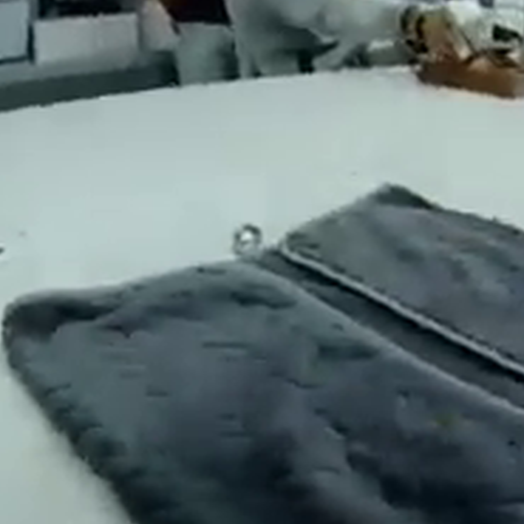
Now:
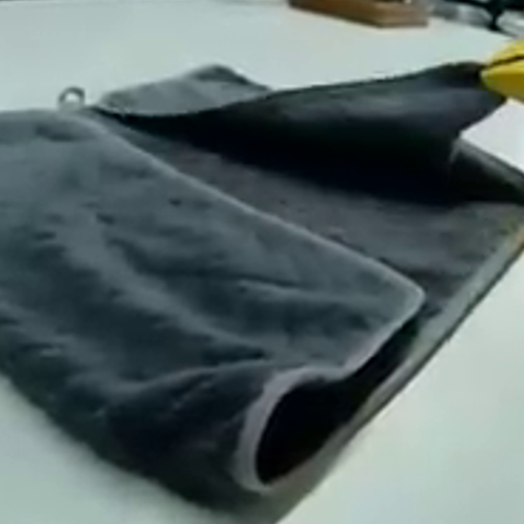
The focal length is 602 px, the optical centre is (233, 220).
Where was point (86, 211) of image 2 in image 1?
[317, 421]
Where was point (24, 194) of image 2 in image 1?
[238, 394]
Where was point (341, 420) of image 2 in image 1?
out of view
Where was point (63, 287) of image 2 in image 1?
out of view
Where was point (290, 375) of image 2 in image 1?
out of view
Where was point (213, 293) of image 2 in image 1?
out of view
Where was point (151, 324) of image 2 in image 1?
out of view
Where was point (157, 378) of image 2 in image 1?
out of view
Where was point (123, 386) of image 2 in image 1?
out of view
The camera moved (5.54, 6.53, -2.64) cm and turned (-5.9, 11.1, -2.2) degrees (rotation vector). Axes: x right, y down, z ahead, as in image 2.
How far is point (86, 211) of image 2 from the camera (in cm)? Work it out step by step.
In image 1: (317, 421)
Lens distortion: too large to triangulate
Depth by eye ≈ 29.2 cm
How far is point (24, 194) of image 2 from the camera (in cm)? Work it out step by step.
In image 1: (238, 394)
Lens distortion: too large to triangulate
Depth by eye ≈ 29.8 cm
